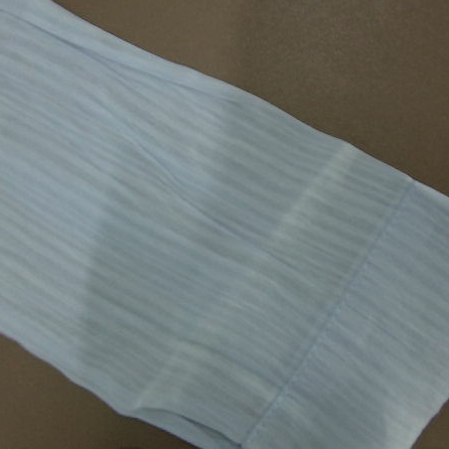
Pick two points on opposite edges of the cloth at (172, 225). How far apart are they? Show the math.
Actual span ≈ 12.1 cm
Endpoints: (89, 389), (241, 91)
Span in pixels = √((241 - 89)² + (389 - 91)²) = 335 px
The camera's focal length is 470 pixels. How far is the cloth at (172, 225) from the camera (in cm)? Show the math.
Distance from the camera = focal length × actual span / span in pixels = 470 × 12.1 / 335 = 17.0 cm
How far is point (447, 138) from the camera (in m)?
0.164
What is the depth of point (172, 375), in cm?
16.7
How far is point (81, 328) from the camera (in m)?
0.169
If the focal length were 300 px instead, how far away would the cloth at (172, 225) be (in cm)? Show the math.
Distance from the camera = focal length × actual span / span in pixels = 300 × 12.1 / 335 = 10.8 cm
